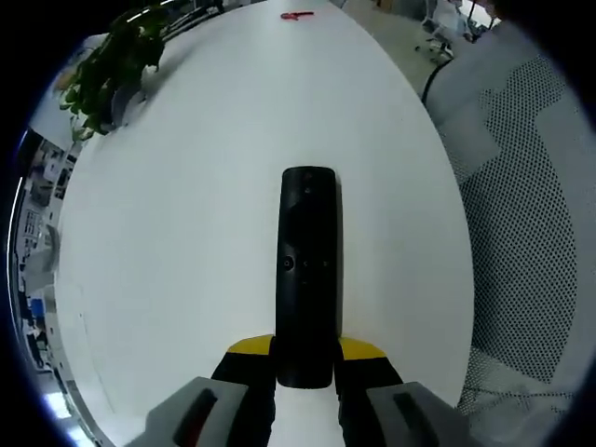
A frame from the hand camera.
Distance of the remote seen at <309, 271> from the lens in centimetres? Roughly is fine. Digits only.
11
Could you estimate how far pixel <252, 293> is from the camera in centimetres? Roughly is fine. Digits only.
14
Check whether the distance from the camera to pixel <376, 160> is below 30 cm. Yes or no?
Yes
